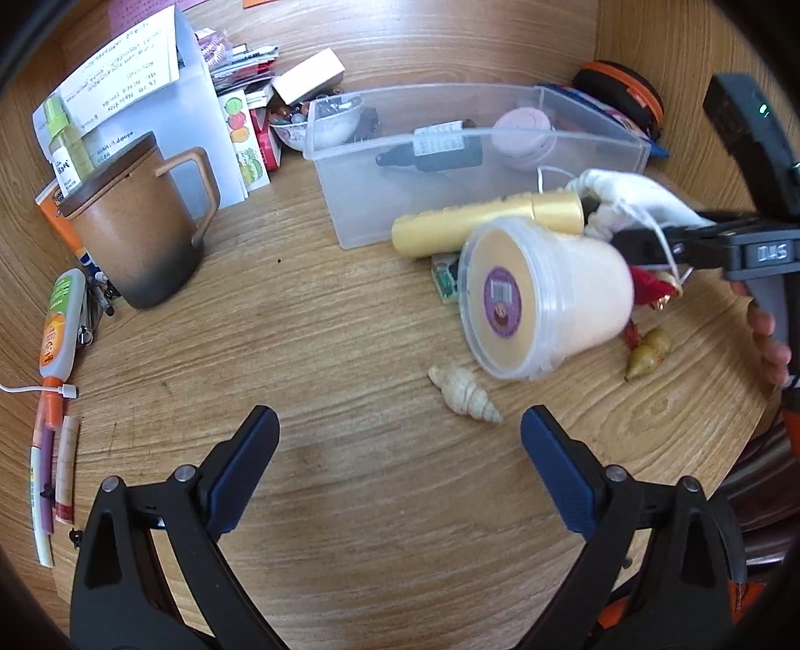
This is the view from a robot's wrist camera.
**Question:** the depth at the spiral shell?
**Answer:** The spiral shell lies at roughly 12.9 cm from the camera.

**Question:** Camera distance of the pouch?
**Answer:** The distance between the lens and the pouch is 10.3 cm.

**Question:** Width across the spiral shell, please.
**Answer:** The physical width of the spiral shell comes out to 1.8 cm.

**Question:** If you stretched a string from the spiral shell at x=464, y=393 straight to the cream plastic cup at x=544, y=295, how long would it be?
**Answer:** In the real scene, the spiral shell and the cream plastic cup are separated by 5.7 cm, point to point.

